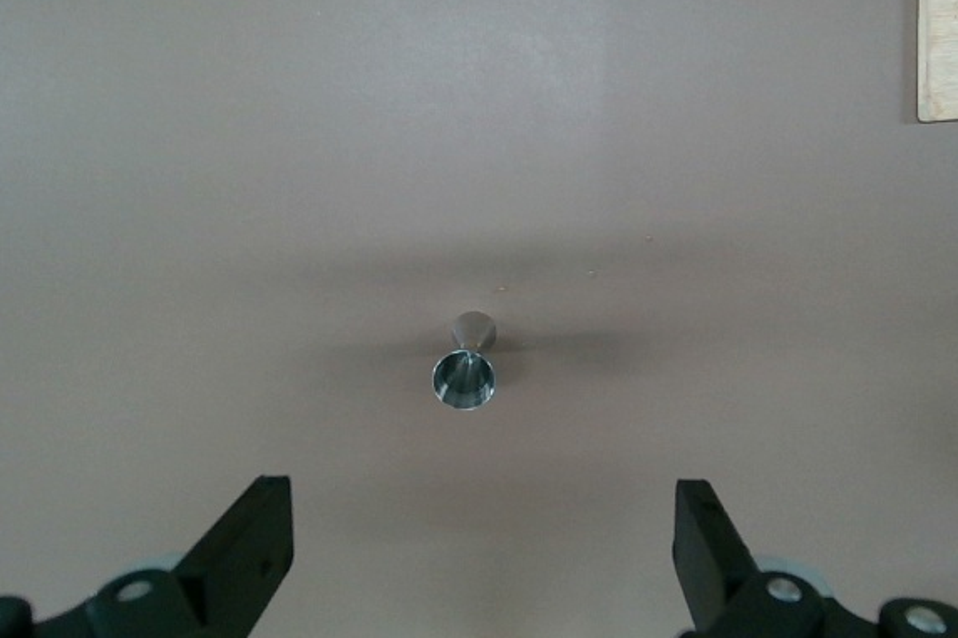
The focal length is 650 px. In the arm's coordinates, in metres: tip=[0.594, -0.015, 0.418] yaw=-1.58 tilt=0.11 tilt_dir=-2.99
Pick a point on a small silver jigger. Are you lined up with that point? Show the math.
Small silver jigger: pixel (464, 382)
Where the gripper would land: (507, 218)
Error right in the picture ≈ -0.036 m
Error up in the picture ≈ -0.113 m
Picture right, in the arm's axes = (cos(yaw), sin(yaw)) = (cos(-1.58), sin(-1.58)) = (-0.009, -1.000)
Picture up, in the arm's axes = (-sin(yaw), cos(yaw)) = (1.000, -0.009)
Move = error right * picture right + error up * picture up = -0.036 * (-0.009, -1.000) + (-0.113) * (1.000, -0.009) = (-0.113, 0.037) m
Goal = tip + move = (0.594, -0.015) + (-0.113, 0.037) = (0.481, 0.022) m
Distance to move = sqrt((-0.113)^2 + 0.037^2) = 0.119 m
Lined up (within 0.02 m)? 0.119 >= 0.02, so no
